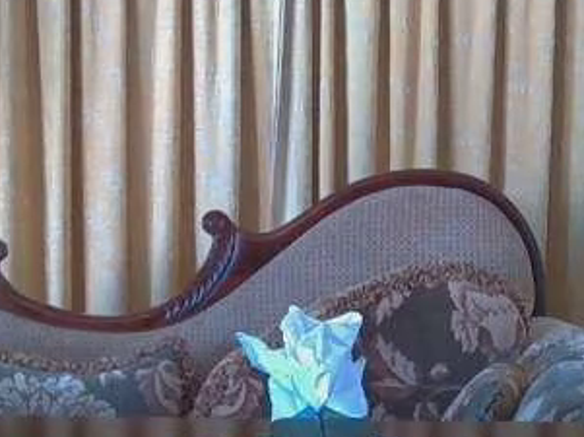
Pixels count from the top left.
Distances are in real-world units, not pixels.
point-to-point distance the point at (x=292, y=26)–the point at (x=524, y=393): 1.47 m
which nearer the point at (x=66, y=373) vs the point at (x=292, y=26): the point at (x=66, y=373)
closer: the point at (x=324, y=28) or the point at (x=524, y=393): the point at (x=524, y=393)
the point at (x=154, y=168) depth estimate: 2.39 m
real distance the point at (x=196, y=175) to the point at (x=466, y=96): 0.89 m
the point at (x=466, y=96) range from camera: 2.45 m
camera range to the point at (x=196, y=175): 2.40 m
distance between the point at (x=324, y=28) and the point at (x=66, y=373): 1.35 m
